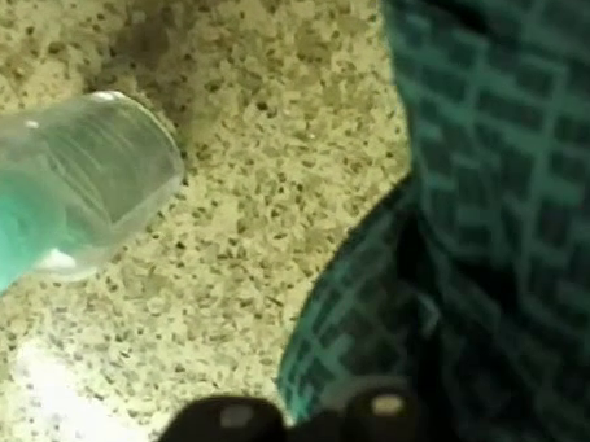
What's farther from the viewpoint: the spot at 86,101 or the teal-capped bottle seen at 87,171?
The spot at 86,101 is deeper.

Along the viewing direction, how far away is the spot at 206,427?
Its depth is about 11.8 centimeters.

What's the camera depth reading for the spot at 191,283?
The depth is 30.2 centimeters.

How far back from the lens is the spot at 562,40?
That's 11.9 centimeters.

Which is closer to the camera if you compare the spot at 252,425 and the spot at 280,0?
The spot at 252,425 is closest.

